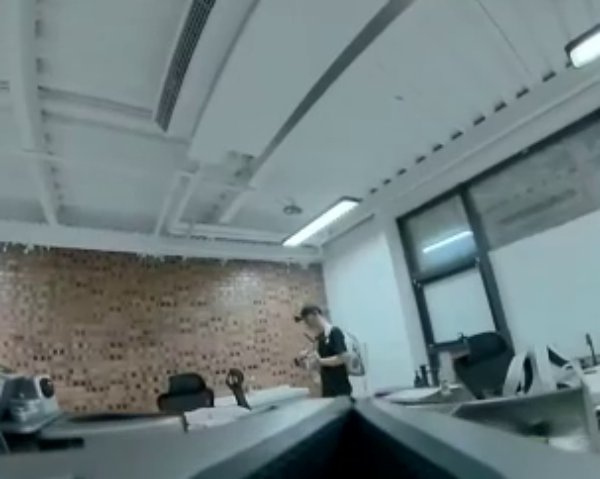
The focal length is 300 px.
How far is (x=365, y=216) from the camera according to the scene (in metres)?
3.583

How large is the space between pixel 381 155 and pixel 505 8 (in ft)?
5.548

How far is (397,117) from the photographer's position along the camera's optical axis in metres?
2.353

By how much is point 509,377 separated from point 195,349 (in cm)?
324.2

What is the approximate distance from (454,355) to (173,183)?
3204mm

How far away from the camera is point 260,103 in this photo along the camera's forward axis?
1697 millimetres

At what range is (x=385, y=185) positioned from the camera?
333.1 cm

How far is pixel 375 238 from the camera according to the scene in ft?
11.497

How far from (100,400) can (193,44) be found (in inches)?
131.72

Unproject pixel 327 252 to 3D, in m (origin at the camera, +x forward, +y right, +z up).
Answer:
(4.217, 0.386, -0.182)

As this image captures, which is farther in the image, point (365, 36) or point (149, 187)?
point (149, 187)

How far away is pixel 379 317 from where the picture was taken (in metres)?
3.310

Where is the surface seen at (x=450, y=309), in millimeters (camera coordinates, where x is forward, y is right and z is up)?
(2918, 1613, -773)

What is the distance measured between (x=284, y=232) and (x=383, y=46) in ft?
9.431

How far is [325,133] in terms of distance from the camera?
8.111 ft

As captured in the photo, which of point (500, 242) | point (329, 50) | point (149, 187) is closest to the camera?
point (329, 50)

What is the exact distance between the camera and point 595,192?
5.857 ft

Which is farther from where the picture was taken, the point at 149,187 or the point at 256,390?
the point at 256,390

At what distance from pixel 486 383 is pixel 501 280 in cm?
138.9

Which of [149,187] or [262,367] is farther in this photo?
[262,367]

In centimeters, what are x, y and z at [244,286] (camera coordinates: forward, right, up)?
(399.3, -74.4, -61.4)

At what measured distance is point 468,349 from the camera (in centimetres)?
162.2

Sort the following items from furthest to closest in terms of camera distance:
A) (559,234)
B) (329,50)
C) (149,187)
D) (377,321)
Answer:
(377,321)
(149,187)
(559,234)
(329,50)
